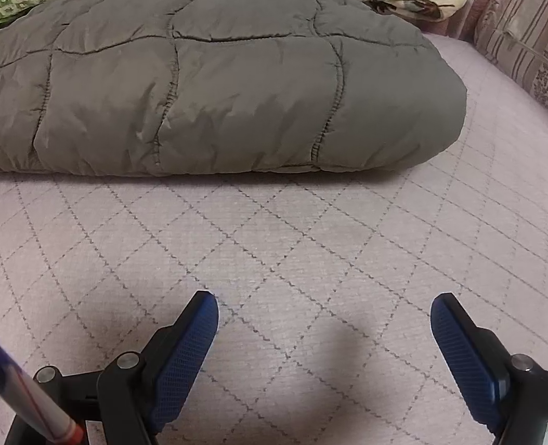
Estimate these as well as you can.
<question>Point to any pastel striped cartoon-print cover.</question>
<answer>can't see any pastel striped cartoon-print cover</answer>
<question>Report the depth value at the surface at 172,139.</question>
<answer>about 17.5 centimetres</answer>
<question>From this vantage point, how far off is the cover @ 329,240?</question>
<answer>about 19.6 centimetres</answer>
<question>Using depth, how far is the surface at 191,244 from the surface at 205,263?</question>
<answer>about 1.6 centimetres</answer>
